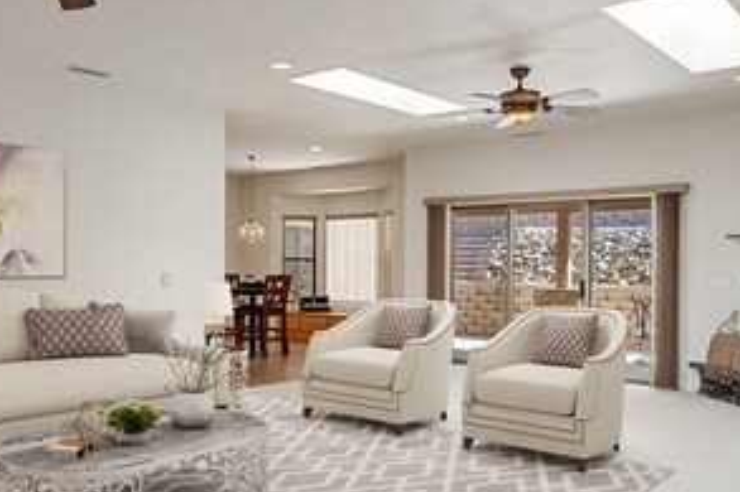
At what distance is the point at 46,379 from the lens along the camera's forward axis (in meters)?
4.15

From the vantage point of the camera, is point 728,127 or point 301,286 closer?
point 728,127

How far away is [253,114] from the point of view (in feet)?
23.2

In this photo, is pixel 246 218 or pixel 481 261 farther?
pixel 246 218

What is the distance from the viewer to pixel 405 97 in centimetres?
689

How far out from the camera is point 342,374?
5248 millimetres

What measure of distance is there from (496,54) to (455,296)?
4389 millimetres

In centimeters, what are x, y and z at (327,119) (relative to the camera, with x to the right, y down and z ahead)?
(-45, -122, 733)

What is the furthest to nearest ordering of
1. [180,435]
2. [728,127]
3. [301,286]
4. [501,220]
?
1. [301,286]
2. [501,220]
3. [728,127]
4. [180,435]

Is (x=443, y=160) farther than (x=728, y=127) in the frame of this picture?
Yes

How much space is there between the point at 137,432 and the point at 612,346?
278 centimetres

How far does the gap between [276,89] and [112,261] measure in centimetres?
192

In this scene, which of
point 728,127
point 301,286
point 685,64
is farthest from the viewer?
point 301,286

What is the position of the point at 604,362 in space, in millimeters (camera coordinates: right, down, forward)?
(1318, 674, 4420)

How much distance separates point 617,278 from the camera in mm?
8259

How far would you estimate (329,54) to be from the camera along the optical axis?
507cm

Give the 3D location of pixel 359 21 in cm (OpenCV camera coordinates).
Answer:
(-8, -130, 443)

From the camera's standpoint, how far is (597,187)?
799cm

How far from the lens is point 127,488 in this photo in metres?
3.10

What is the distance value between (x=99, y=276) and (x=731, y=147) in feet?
18.8

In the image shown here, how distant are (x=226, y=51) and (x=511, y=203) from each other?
4.54m

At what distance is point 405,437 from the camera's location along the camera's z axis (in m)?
4.99

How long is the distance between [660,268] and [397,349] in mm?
3288
